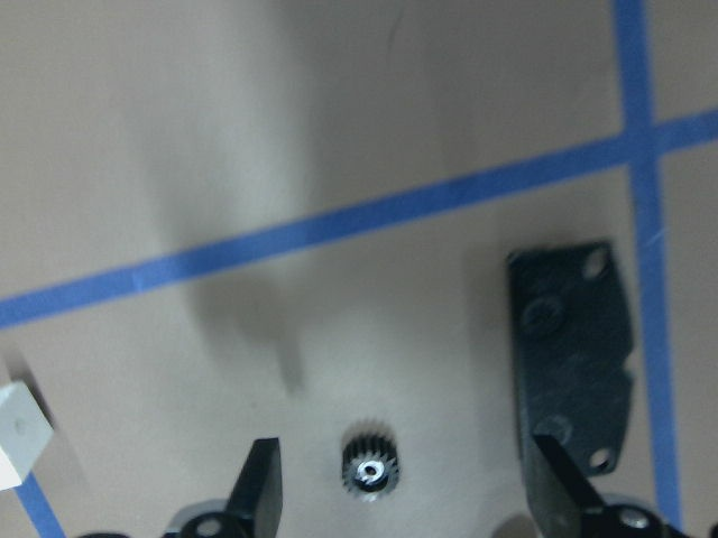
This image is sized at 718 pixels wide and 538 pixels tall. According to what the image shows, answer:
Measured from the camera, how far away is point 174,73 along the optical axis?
0.180 meters

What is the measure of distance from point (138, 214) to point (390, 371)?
0.114 metres

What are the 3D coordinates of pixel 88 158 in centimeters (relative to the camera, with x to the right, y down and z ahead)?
(-9.9, -4.1, 18.8)

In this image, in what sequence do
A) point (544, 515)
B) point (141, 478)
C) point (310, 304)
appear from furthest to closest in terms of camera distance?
point (141, 478)
point (310, 304)
point (544, 515)

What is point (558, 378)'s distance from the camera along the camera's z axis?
0.653 ft

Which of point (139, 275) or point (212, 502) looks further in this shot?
point (212, 502)

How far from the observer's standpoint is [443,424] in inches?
8.41

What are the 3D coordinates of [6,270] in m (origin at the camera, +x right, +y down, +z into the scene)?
(-0.136, 0.000, 0.199)

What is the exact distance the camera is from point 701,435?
0.709ft

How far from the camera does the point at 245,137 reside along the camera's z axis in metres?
0.186

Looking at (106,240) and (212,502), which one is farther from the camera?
(212,502)

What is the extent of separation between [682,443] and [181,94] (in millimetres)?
241

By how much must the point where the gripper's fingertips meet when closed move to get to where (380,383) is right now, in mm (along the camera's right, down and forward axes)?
(-5, -12, 49)

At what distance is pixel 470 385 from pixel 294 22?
0.149 m

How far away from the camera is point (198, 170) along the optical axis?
0.619ft

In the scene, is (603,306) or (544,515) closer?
(544,515)

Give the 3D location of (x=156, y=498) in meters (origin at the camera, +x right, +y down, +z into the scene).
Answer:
(-0.089, 0.099, 0.226)

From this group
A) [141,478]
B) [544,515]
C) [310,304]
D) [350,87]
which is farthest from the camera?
[141,478]

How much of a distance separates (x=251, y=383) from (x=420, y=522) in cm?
9.7

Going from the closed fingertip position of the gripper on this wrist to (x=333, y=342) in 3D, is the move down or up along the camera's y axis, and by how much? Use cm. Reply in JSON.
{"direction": "up", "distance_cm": 2.9}

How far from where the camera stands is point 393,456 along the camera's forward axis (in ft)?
0.713

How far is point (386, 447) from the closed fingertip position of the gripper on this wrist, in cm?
5.8

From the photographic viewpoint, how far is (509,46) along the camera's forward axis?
0.578ft

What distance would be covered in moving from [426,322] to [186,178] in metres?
0.105

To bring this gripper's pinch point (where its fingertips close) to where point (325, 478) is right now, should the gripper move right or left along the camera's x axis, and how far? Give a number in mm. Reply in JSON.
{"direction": "left", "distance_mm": 28}

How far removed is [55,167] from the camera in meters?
0.189

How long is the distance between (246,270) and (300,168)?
0.144ft
